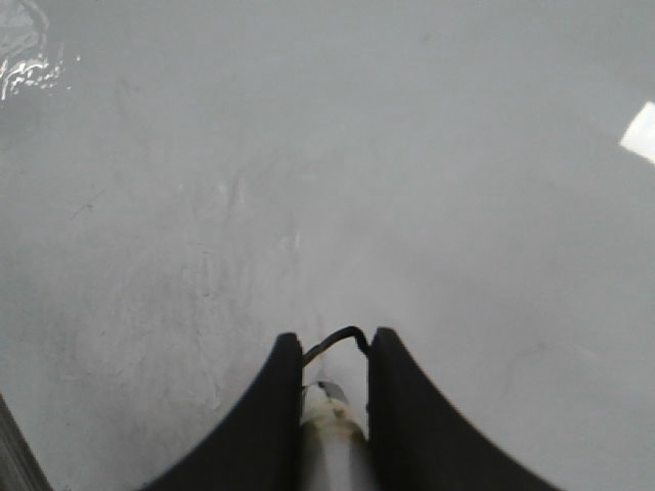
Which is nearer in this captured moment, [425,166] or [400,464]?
[400,464]

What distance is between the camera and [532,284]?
0.557 ft

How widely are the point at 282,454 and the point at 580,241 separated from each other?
134mm

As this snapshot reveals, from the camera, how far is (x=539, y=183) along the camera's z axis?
0.575ft

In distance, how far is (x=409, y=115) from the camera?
0.197 m

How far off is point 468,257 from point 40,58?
0.855 feet

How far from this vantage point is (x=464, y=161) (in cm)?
18.6

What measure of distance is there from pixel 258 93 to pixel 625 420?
7.29 inches

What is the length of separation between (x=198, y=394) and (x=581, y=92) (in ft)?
0.603

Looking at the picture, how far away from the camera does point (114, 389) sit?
0.218 metres

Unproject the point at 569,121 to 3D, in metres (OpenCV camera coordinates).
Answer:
(0.083, -0.040, 0.176)

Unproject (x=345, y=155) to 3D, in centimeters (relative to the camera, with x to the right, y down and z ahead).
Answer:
(0.6, -3.2, 20.3)

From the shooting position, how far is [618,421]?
0.504ft

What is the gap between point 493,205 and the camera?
17.9cm

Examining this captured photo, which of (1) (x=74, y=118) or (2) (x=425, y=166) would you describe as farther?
(1) (x=74, y=118)

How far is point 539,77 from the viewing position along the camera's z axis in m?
0.183

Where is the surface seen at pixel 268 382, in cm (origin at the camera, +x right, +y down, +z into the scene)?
(-1.1, 2.6, 9.0)

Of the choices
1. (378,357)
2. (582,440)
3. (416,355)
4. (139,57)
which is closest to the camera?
(378,357)

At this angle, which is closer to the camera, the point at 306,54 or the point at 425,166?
the point at 425,166

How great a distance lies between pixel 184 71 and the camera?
24.2cm

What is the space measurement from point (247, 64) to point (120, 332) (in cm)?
13.3

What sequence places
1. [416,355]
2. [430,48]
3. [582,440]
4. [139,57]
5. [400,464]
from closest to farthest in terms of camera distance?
[400,464] → [582,440] → [416,355] → [430,48] → [139,57]

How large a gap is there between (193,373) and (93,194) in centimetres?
10.4
